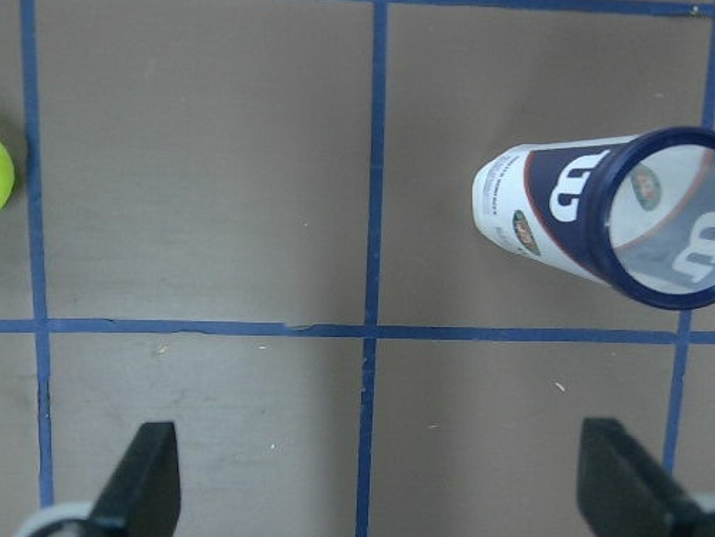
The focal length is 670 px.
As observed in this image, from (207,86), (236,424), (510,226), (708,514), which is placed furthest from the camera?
(236,424)

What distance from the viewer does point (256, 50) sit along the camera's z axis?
459mm

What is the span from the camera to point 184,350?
48.9 centimetres

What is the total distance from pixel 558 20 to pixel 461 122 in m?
0.097

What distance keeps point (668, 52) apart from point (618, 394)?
0.842 ft

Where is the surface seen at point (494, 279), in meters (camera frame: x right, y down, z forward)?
(0.102, 0.008, 0.501)

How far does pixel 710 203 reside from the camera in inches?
11.90

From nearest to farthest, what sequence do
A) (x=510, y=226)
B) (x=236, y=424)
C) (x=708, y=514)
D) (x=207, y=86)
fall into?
(x=708, y=514), (x=510, y=226), (x=207, y=86), (x=236, y=424)

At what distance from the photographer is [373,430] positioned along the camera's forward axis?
512mm

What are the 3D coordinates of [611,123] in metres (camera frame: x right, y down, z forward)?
(0.184, -0.105, 0.491)

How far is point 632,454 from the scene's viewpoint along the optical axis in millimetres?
126

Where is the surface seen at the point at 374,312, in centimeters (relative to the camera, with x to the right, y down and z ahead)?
(1.3, 3.2, 49.7)

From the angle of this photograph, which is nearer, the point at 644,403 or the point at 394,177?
the point at 394,177

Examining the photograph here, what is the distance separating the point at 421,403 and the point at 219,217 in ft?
0.678

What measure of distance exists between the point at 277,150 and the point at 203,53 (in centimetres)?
8.3

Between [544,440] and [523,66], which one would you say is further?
[544,440]

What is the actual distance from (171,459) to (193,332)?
1.183 feet

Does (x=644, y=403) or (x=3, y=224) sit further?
(x=644, y=403)

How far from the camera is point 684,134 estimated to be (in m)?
0.277

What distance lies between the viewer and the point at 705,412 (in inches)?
21.04

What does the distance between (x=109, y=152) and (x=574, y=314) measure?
0.361 meters

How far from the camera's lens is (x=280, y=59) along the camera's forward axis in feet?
1.516

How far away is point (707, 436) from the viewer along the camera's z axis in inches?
21.18
